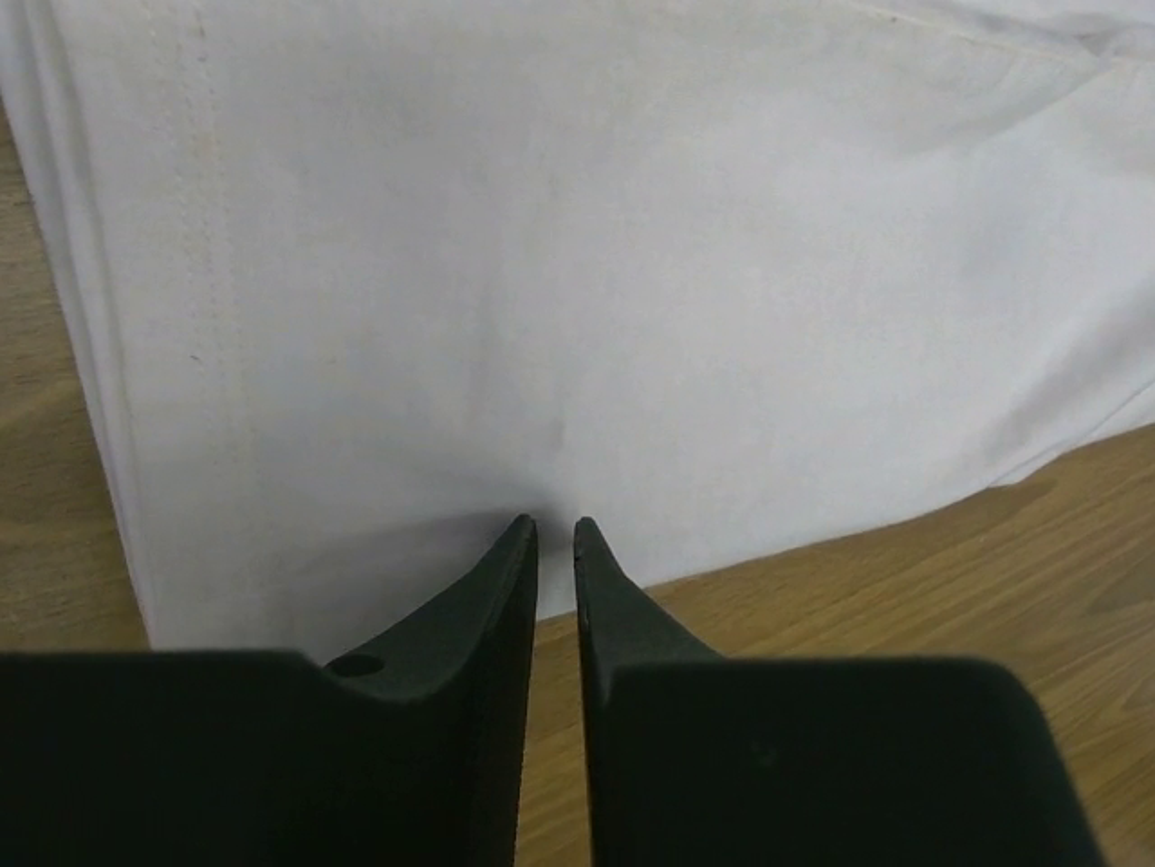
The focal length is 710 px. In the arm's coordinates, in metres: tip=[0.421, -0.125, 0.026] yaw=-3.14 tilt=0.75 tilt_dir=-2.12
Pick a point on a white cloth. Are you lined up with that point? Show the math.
White cloth: pixel (728, 279)
Going straight down, the gripper lands at: (546, 526)
Gap right in the image ≈ 0.042 m
Gap up in the image ≈ 0.051 m
Image right, in the arm's axes = (cos(yaw), sin(yaw)) = (cos(-3.14), sin(-3.14)) = (-1.000, -0.002)
Image up, in the arm's axes = (-sin(yaw), cos(yaw)) = (0.002, -1.000)
Move = gap right × image right + gap up × image up = 0.042 × (-1.000, -0.002) + 0.051 × (0.002, -1.000) = (-0.042, -0.051) m
New position = tip + move = (0.421, -0.125) + (-0.042, -0.051) = (0.379, -0.176) m
Distance to move = √((-0.042)² + (-0.051)²) = 0.066 m
Lined up (within 0.02 m)? 0.066 ≥ 0.02, so no
